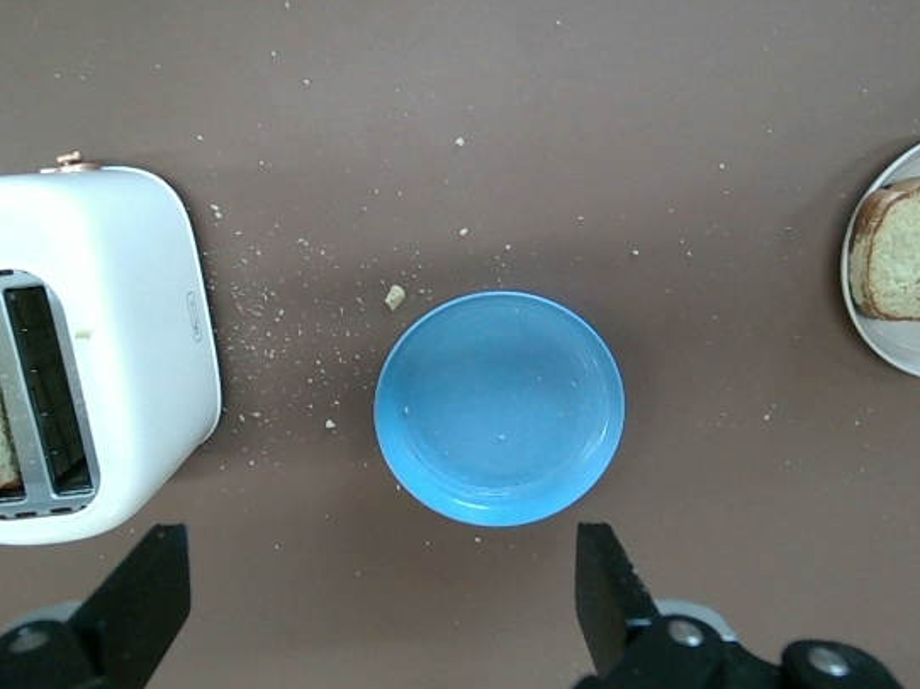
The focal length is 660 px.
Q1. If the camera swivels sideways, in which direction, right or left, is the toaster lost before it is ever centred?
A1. Right.

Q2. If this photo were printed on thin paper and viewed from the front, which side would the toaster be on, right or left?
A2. Left.

